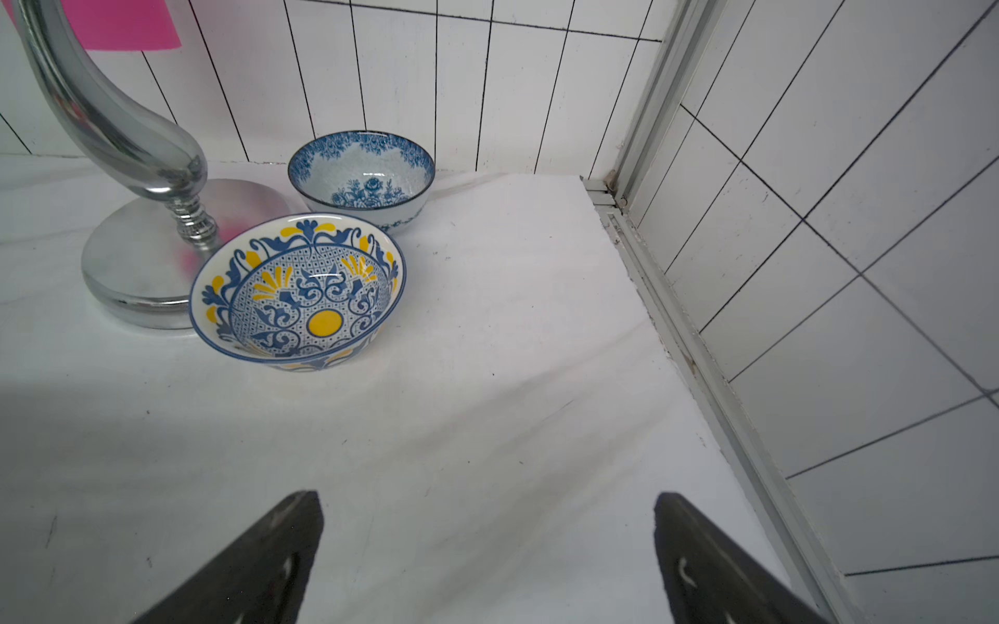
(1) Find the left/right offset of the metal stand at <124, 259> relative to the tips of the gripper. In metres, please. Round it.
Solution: Left by 0.27 m
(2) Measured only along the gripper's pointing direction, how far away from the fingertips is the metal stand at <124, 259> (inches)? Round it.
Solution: Roughly 7 in
